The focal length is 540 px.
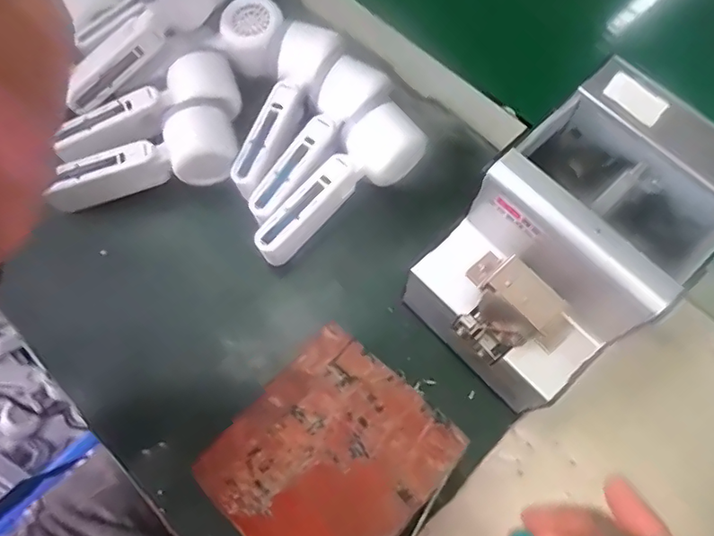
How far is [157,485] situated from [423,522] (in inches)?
7.64

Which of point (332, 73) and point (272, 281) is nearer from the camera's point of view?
point (332, 73)

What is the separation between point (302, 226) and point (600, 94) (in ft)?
0.743

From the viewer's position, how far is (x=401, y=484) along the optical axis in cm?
35.4

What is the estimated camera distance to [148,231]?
1.526 ft

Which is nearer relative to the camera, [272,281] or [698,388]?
[698,388]

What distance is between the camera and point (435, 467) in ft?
1.171

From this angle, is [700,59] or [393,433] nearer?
[393,433]

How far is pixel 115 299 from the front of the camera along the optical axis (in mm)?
457

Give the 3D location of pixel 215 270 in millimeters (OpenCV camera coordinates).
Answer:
(-130, 2, 491)

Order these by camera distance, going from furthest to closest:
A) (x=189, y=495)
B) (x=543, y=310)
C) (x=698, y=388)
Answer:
(x=698, y=388)
(x=189, y=495)
(x=543, y=310)

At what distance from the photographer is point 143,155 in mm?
434

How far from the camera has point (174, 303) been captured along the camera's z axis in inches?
19.00

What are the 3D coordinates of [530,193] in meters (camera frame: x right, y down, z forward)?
(0.117, -0.050, 0.368)

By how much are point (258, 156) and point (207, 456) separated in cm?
23.3

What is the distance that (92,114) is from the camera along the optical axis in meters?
0.446

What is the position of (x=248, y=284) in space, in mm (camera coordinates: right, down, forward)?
(-103, 16, 506)

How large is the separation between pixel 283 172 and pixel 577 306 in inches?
9.66

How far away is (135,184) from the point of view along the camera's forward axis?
45.2cm

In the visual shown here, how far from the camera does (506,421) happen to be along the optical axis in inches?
15.96

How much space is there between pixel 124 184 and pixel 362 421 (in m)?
0.275

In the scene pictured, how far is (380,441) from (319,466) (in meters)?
0.044

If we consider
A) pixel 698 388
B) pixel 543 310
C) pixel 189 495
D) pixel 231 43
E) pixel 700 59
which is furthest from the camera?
pixel 700 59
